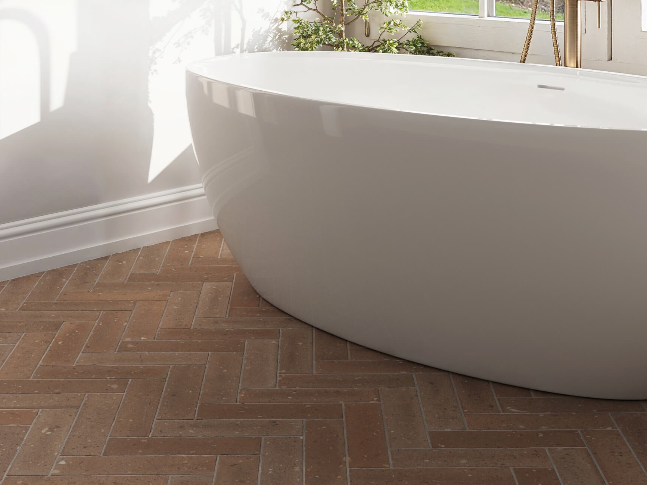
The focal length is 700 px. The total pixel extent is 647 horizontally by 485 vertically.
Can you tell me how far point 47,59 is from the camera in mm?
2260

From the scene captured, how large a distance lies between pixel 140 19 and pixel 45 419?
148 cm

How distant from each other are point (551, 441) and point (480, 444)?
0.50ft

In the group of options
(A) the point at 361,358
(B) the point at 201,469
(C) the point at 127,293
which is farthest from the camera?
(C) the point at 127,293

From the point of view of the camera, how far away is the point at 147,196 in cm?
263

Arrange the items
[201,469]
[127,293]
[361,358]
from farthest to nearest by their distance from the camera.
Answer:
[127,293] → [361,358] → [201,469]

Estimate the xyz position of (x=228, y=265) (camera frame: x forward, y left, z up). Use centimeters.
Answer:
(242, 33, -8)

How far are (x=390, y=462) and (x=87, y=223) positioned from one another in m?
1.53

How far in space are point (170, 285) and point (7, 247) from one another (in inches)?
21.9

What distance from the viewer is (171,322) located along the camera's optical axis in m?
2.02

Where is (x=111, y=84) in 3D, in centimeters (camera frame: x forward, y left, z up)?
(243, 74, 55)

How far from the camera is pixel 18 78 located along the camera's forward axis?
2.21 m

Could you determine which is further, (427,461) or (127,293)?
(127,293)

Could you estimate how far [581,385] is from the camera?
160 cm

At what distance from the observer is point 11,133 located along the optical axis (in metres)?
2.24

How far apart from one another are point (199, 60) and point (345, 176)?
0.96 meters

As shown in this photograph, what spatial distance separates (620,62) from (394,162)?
1.33 metres

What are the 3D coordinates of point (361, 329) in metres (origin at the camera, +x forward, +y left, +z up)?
(1.82, -0.10, -0.23)

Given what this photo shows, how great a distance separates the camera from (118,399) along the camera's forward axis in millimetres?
1640

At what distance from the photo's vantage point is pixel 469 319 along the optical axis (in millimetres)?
1594

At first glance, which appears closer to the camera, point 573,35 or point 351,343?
point 351,343

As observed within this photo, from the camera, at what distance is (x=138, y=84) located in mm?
2503

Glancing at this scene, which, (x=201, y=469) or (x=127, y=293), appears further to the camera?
(x=127, y=293)
